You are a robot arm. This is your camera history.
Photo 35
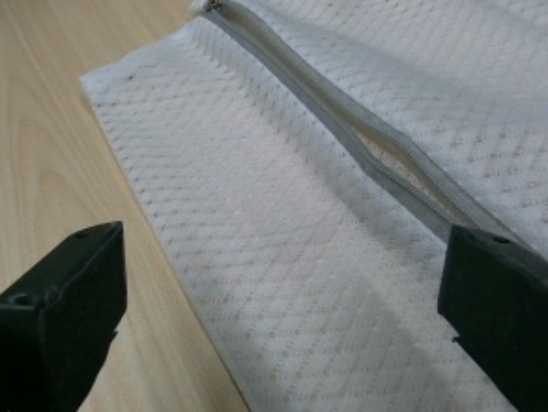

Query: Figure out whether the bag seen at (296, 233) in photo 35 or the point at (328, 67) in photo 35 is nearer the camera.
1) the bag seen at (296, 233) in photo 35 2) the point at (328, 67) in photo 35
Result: 1)
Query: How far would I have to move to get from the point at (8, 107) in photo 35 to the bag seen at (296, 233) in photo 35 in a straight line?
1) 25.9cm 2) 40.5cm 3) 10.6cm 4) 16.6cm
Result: 4)
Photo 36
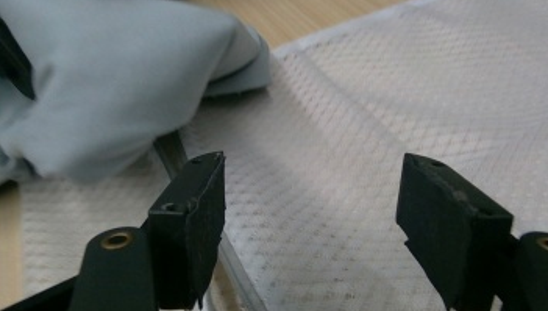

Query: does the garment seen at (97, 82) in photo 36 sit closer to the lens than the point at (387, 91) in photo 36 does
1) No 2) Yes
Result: 2)
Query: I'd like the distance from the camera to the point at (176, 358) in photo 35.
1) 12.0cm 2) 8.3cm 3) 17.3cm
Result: 1)
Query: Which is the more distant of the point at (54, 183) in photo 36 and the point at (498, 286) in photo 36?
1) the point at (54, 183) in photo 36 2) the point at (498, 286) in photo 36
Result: 1)
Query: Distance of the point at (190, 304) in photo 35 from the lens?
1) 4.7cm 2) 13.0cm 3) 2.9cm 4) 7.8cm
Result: 2)
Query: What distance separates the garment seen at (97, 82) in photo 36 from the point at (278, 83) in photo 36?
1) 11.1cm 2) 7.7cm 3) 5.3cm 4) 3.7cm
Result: 1)
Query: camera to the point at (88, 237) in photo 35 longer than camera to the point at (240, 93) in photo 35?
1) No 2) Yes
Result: 1)
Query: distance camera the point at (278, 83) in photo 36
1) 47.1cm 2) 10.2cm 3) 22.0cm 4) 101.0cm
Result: 3)
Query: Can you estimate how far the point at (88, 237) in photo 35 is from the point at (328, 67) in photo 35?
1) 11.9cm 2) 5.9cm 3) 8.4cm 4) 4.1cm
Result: 1)
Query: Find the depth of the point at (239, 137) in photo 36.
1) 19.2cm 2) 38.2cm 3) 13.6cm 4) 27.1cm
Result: 1)
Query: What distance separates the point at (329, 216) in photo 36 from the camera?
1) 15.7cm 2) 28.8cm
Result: 1)
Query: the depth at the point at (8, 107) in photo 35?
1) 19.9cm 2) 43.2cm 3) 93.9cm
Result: 1)
